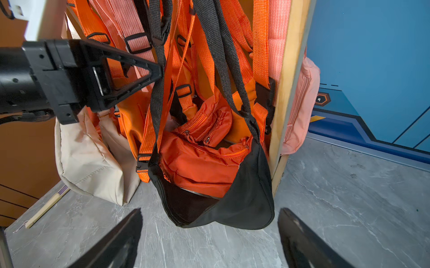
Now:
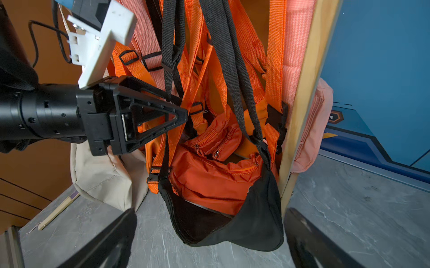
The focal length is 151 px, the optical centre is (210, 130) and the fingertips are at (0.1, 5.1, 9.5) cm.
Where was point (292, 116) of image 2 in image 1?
[279, 90]
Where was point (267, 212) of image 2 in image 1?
[258, 186]
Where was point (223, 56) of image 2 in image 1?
[207, 23]
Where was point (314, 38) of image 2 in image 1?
[296, 4]
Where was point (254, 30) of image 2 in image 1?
[239, 5]
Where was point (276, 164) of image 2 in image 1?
[265, 144]
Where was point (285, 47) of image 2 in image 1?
[269, 18]
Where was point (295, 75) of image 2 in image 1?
[281, 48]
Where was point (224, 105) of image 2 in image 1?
[212, 87]
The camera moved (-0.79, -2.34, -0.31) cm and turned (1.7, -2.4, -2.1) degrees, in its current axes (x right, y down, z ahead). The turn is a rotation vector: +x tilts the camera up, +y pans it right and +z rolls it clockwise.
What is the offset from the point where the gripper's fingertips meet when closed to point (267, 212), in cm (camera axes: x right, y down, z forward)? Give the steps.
Match in image 1: (258, 186)
Lens distortion: small, but non-square pixels can throw off triangulation
Estimated depth ≈ 20.6 cm
Right of the camera ≈ 7.9 cm
Down from the camera ≈ 10.4 cm
From the fingertips = (right, down, depth) − fingertips = (7.9, 10.4, 20.6) − (0.1, 5.1, 9.5) = (7.8, 5.3, 11.1) cm
Would closing now pinch that exact spot? no
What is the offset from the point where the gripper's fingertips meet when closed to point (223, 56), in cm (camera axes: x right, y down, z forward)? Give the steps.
Match in image 1: (207, 23)
Lens distortion: small
Without the rotation = (207, 23) rotated by (-1.7, 2.4, 2.1) degrees = (217, 30)
Shift in y = 30 − 56 = -26 px
Pixels from centre = 30 − 130 = -100 px
Depth = (focal length × move down − pixels from centre × move ahead) ÷ shift = (151 × (-2.34) − (-100) × (-0.31)) ÷ (-26) = (-353.34 − 31) ÷ (-26) = -384.34 ÷ (-26) = 14.8 cm
Right of the camera ≈ 1.3 cm
Down from the camera ≈ -6.8 cm
From the fingertips = (right, down, depth) − fingertips = (1.3, -6.8, 14.8) − (0.1, 5.1, 9.5) = (1.2, -11.9, 5.3) cm
Would closing now pinch that exact spot? no
